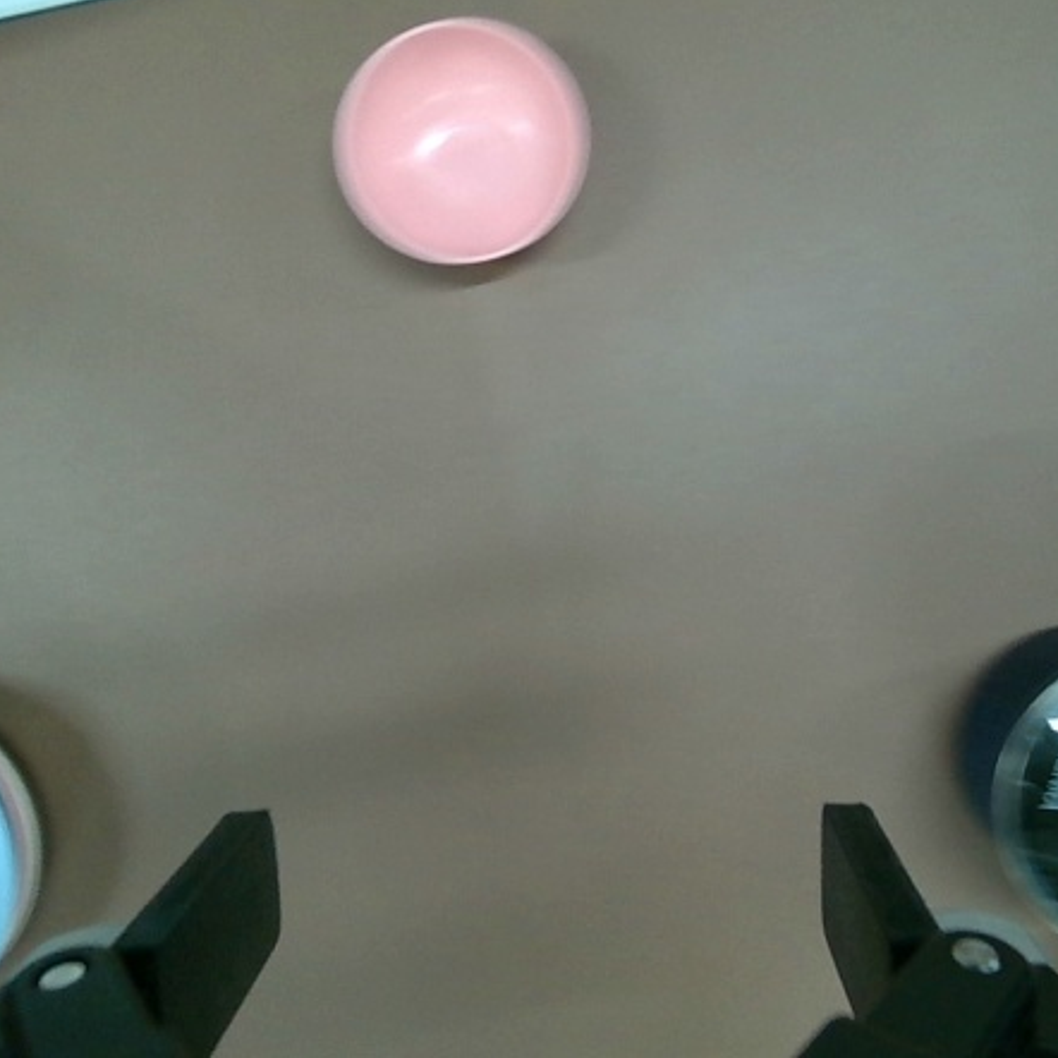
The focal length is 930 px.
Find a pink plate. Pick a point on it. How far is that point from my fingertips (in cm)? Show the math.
Where the fingertips would meet: pixel (550, 824), depth ≈ 16.4 cm
Pink plate: pixel (465, 118), depth ≈ 56.2 cm
Ahead = object depth - fingertip depth = 56.2 - 16.4 = 39.8 cm
Right of the fingertips ≈ -7.8 cm
Down from the fingertips ≈ -28.4 cm
Straight-line distance = sqrt(ahead^2 + right^2 + down^2) = sqrt(39.8^2 + (-7.8)^2 + (-28.4)^2) = 49.5 cm
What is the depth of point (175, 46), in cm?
58.2
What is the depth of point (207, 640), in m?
0.607
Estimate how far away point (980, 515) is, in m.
0.589
